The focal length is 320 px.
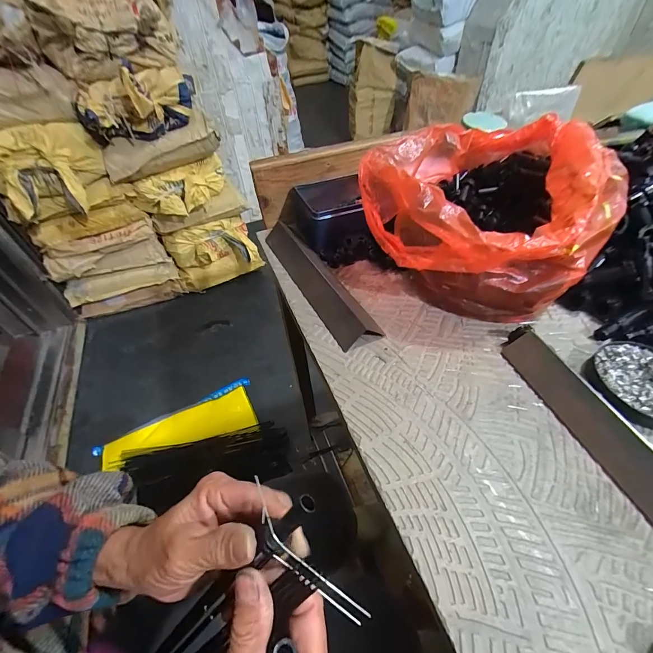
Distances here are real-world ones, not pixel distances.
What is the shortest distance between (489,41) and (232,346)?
7.855 feet

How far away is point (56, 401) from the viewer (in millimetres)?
1307

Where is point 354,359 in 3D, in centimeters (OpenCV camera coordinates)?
(2.9, 3.4, 33.3)

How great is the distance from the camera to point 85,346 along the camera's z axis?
1.489 m

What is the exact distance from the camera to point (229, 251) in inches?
65.19

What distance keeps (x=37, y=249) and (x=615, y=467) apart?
1836mm

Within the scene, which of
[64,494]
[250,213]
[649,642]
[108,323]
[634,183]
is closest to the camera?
[649,642]

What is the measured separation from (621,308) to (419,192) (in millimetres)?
255

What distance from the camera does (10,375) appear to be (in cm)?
146.2

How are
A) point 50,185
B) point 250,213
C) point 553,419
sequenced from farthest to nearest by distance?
point 250,213 → point 50,185 → point 553,419

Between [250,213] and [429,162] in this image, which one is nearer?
[429,162]

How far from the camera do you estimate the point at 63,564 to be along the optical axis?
212 millimetres

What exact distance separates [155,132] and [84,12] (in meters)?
0.387

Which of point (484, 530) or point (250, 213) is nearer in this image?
point (484, 530)

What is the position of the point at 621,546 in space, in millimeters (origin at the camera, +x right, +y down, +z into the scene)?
(201, 150, 220)

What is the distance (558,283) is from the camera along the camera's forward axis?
0.314m

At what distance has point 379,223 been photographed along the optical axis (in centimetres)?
36.2

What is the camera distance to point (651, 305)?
0.338m

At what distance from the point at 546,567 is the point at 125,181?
1.659 meters

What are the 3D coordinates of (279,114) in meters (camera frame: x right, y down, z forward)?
(-0.288, -1.289, 1.966)

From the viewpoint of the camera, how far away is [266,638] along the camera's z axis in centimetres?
16.6

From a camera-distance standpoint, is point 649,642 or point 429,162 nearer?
point 649,642

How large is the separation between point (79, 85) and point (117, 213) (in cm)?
44.7
